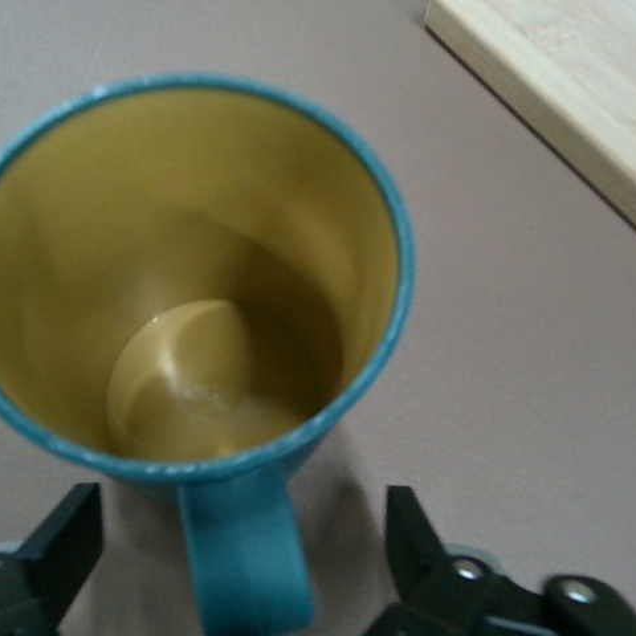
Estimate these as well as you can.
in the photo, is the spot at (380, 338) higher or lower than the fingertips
Higher
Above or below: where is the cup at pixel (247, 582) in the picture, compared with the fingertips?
Below
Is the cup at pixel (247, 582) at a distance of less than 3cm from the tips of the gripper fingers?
No
